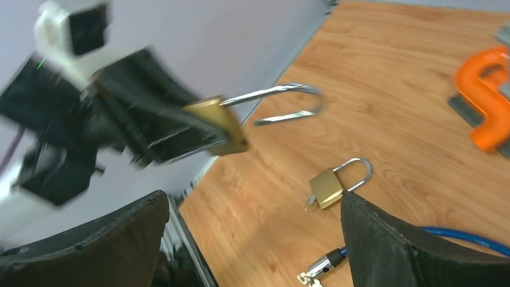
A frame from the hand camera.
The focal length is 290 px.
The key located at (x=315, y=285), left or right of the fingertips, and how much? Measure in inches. Right: 3.6 in
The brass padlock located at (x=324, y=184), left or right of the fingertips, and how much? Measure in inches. Right: 4.6 in
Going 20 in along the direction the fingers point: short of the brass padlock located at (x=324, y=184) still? No
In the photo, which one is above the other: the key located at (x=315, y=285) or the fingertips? The fingertips
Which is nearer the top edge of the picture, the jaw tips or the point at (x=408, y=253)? The jaw tips
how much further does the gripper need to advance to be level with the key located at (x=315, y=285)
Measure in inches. 2.7 in
